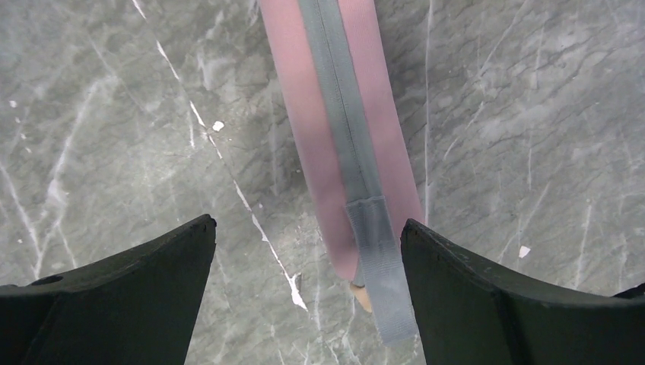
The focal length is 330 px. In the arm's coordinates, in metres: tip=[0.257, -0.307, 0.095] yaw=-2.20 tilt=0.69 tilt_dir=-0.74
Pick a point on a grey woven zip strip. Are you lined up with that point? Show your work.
Grey woven zip strip: pixel (382, 274)
Spot straight below the gripper: (303, 185)
Gap right in the picture ≈ 0.037 m
Gap up in the picture ≈ -0.030 m
Picture right, in the arm's axes = (cos(yaw), sin(yaw)) = (cos(-2.20), sin(-2.20)) = (-0.589, -0.808)
Picture up, in the arm's axes = (-sin(yaw), cos(yaw)) = (0.808, -0.589)
Move = gap right × picture right + gap up × picture up = 0.037 × (-0.589, -0.808) + (-0.030) × (0.808, -0.589) = (-0.046, -0.012) m
Target = tip + move = (0.257, -0.307) + (-0.046, -0.012) = (0.211, -0.319) m
Length of the move = √((-0.046)² + (-0.012)²) = 0.048 m
Lined up (within 0.02 m)? 0.048 ≥ 0.02, so no
